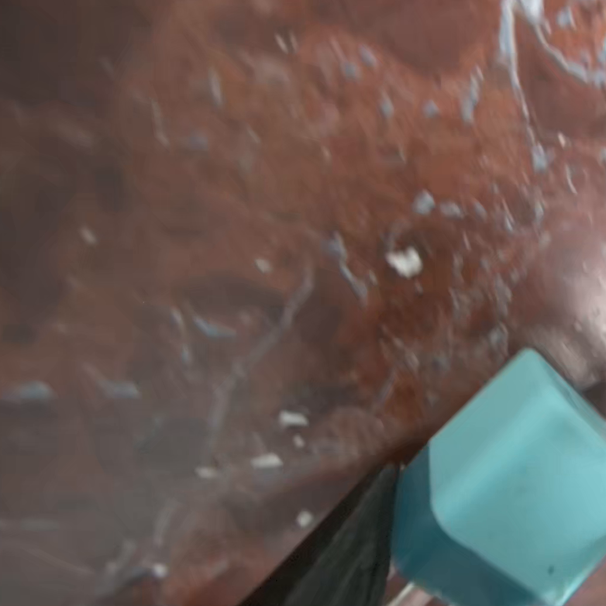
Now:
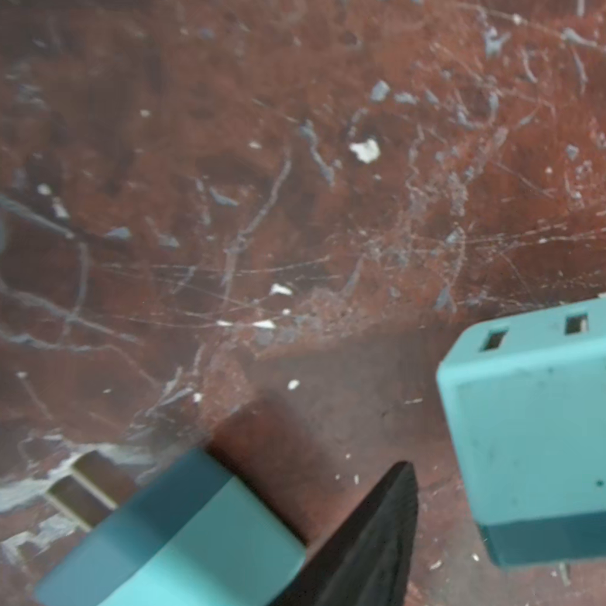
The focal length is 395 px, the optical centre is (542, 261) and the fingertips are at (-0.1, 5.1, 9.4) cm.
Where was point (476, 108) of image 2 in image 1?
[522, 217]
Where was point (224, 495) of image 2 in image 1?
out of view
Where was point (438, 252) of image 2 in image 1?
[481, 351]
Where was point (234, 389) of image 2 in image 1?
[219, 544]
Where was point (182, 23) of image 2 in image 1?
[160, 128]
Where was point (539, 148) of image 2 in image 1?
[577, 249]
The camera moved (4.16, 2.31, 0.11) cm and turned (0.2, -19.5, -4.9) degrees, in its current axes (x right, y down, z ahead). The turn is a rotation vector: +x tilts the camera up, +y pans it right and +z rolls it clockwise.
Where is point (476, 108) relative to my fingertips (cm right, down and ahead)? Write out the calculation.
Match in image 1: (522, 217)
Lens distortion: small
Corrected for the turn = (522, 217) rotated by (-0.2, 19.5, 4.9) degrees = (664, 221)
Disparity in x = 664 - 476 = 188 px
Pixels from centre = 664 - 542 = 122 px
Depth = (focal length · move right - pixels from centre · move ahead) / disparity = (395 · 4.16 - 122 · 0.11) / 188 = (1643.2 - 13.42) / 188 = 1629.78 / 188 = 8.7 cm
Right of the camera ≈ -1.5 cm
Down from the camera ≈ -3.1 cm
Offset = (right, down, depth) - fingertips = (-1.5, -3.1, 8.7) - (-0.1, 5.1, 9.4) = (-1.4, -8.2, -0.7) cm
Between the fingers? no
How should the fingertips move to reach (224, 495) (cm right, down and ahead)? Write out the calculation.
Match in image 1: out of view, so can't triangulate
Depth ≈ 11.0 cm
Right of the camera ≈ -8.9 cm
Down from the camera ≈ 6.1 cm
Offset = (right, down, depth) - fingertips = (-8.9, 6.1, 11.0) - (-0.1, 5.1, 9.4) = (-8.8, 1.0, 1.6) cm
Between the fingers? no
